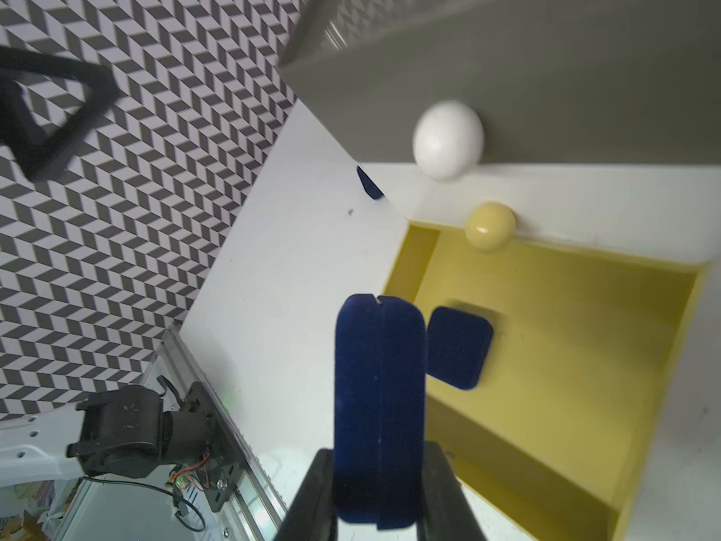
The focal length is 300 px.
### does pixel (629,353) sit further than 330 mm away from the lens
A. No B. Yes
A.

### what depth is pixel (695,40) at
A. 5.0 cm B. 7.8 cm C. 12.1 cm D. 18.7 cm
B.

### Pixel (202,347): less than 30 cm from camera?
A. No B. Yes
A.

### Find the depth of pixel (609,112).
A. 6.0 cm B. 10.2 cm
B.

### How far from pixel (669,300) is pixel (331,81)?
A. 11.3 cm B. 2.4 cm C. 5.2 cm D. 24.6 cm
D.

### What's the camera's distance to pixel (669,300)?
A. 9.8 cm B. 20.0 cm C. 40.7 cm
B.

